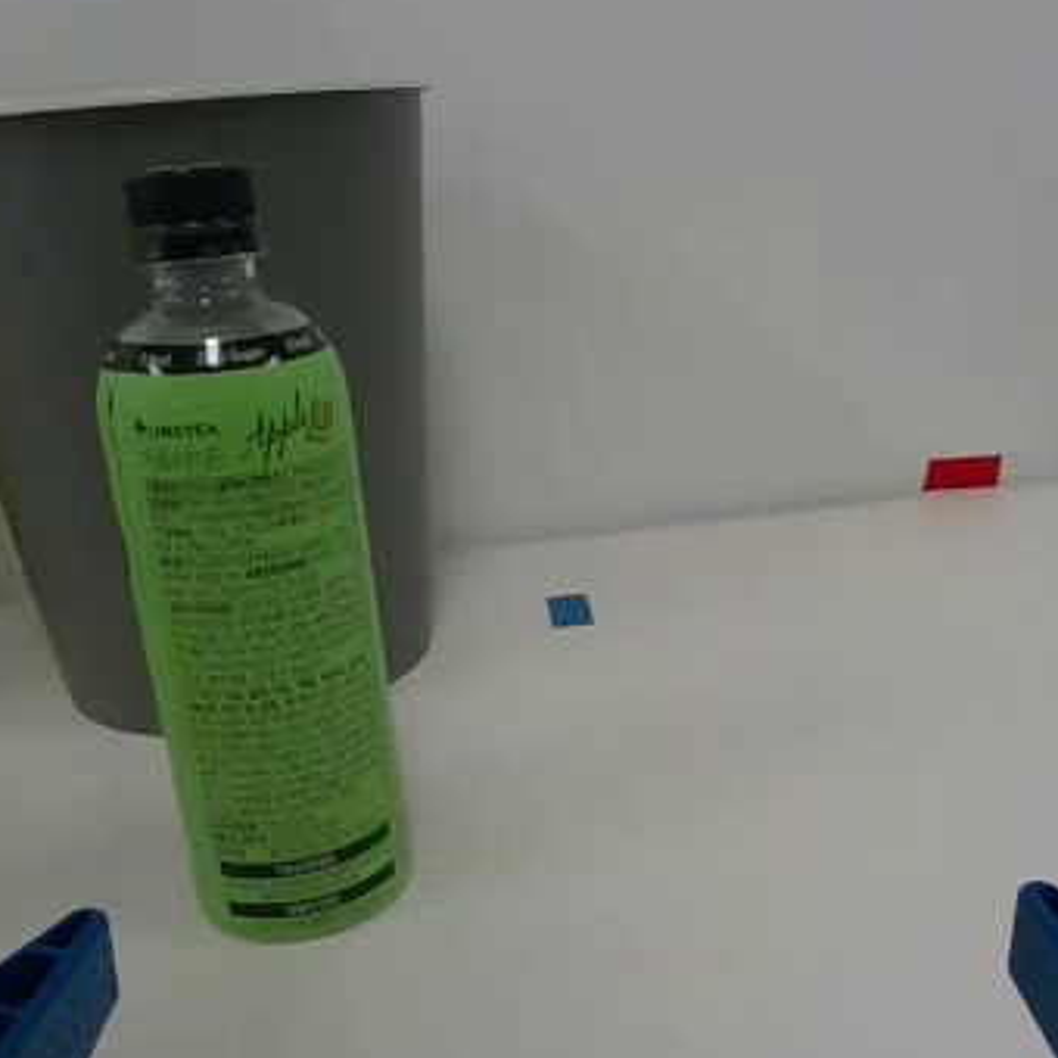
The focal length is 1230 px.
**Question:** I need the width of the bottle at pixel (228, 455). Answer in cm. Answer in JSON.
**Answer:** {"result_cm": 6.0}

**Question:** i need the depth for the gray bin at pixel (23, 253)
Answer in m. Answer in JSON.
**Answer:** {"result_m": 0.390}

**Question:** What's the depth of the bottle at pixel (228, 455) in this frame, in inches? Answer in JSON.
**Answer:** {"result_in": 11.5}

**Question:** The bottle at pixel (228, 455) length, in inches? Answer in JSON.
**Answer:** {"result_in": 8.1}

